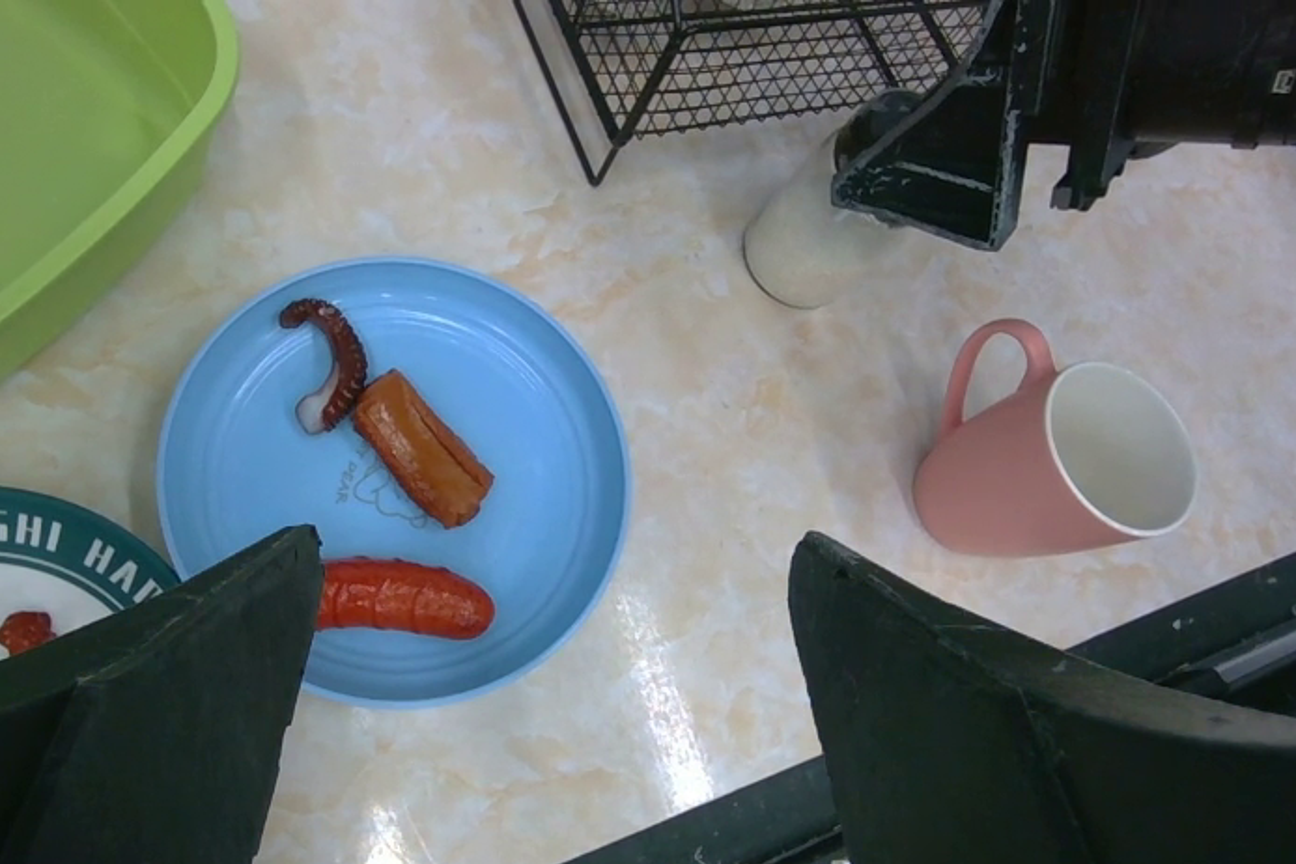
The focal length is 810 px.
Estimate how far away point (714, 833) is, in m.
0.36
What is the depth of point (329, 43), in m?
0.43
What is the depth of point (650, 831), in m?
0.35
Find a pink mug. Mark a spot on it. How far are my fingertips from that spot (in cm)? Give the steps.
Where the fingertips would meet: pixel (547, 553), depth ~ 14.9 cm
Pink mug: pixel (1059, 476), depth ~ 33.9 cm
Ahead = object depth - fingertip depth = 33.9 - 14.9 = 19.0 cm
Right of the fingertips ~ 21.7 cm
Down from the fingertips ~ -0.7 cm
Distance = sqrt(ahead**2 + right**2 + down**2) = sqrt(19.0**2 + 21.7**2 + (-0.7)**2) = 28.9 cm
